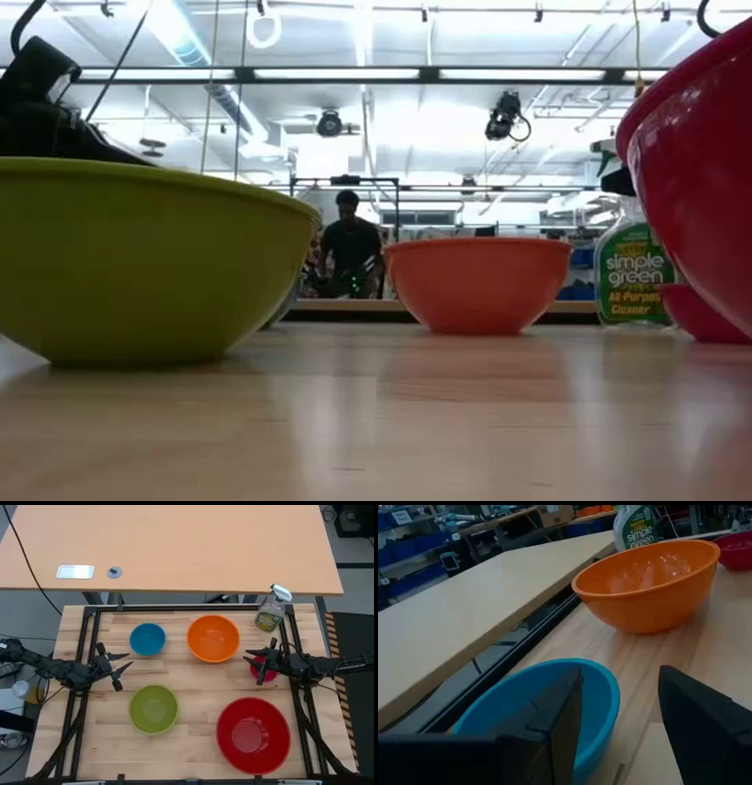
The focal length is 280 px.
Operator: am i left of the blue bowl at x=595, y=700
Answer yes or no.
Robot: no
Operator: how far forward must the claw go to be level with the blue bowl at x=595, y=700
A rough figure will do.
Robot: 5 inches in the pointing direction.
